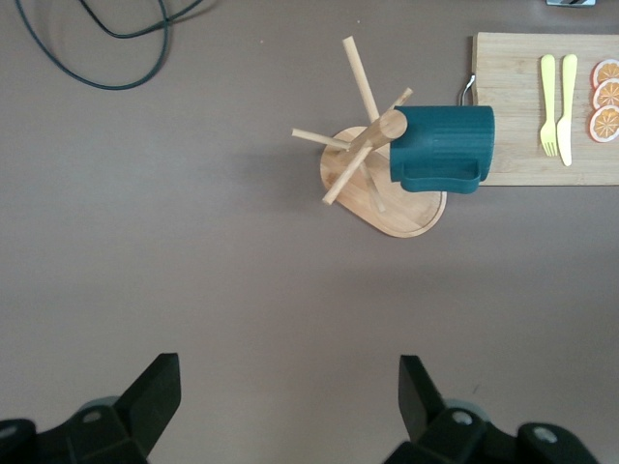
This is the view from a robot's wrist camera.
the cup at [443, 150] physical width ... 94 mm
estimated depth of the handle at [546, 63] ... 588 mm
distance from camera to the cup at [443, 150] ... 354 mm
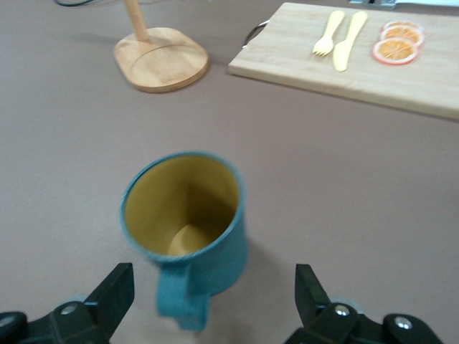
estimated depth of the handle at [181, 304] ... 154 mm
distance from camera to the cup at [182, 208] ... 246 mm
